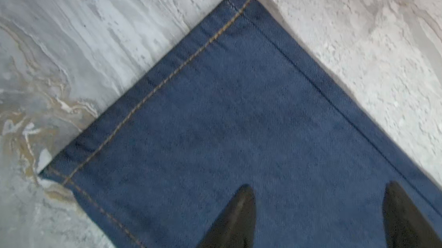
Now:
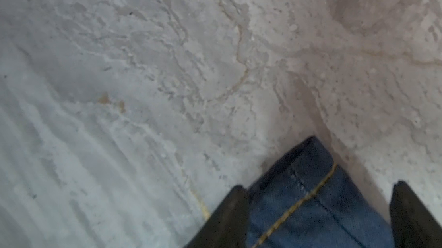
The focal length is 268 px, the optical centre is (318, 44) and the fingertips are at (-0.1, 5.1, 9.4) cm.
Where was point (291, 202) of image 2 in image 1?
[228, 18]
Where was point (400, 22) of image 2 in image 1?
out of view
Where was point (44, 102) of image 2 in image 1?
out of view
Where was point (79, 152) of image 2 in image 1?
out of view
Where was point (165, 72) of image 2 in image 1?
out of view
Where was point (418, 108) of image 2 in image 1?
out of view
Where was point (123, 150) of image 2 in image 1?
out of view
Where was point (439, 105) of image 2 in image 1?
out of view
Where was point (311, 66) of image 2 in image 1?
out of view
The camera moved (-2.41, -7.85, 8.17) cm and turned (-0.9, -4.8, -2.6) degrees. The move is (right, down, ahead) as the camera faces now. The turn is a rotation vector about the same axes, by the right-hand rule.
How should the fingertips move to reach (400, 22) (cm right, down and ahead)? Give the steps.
In image 1: out of view, so can't triangulate
Depth by eye ≈ 11.8 cm
Right of the camera = (x − centre x) × depth / focal length = (400 − 318) × 11.8 / 268 = 3.6 cm
Down from the camera = (y − centre y) × depth / focal length = (22 − 44) × 11.8 / 268 = -1.0 cm
Offset = (right, down, depth) − fingertips = (3.6, -1.0, 11.8) − (-0.1, 5.1, 9.4) = (3.7, -6.1, 2.4) cm
If I closed now, would that point be between the fingertips? no
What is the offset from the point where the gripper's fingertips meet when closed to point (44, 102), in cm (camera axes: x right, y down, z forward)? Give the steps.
In image 1: out of view, so can't triangulate
Depth by eye ≈ 10.9 cm
Right of the camera ≈ -11.2 cm
Down from the camera ≈ 2.2 cm
Offset = (right, down, depth) − fingertips = (-11.2, 2.2, 10.9) − (-0.1, 5.1, 9.4) = (-11.1, -2.9, 1.5) cm
If I closed now, would that point be between the fingertips? no
